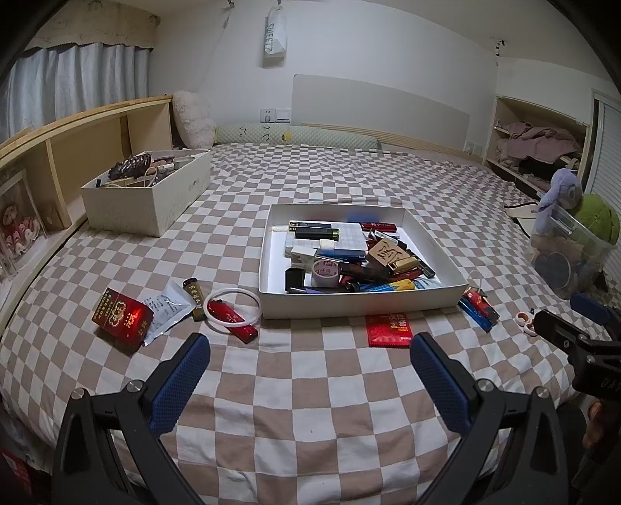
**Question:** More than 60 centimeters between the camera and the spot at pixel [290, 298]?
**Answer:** No

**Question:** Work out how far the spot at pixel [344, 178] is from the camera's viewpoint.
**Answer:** Approximately 75.4 centimeters

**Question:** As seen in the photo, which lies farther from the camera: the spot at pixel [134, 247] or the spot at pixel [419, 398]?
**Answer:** The spot at pixel [134, 247]

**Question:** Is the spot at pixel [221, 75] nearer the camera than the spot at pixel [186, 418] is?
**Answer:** No

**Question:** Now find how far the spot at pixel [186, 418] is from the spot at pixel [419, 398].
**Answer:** Approximately 24.6 centimeters

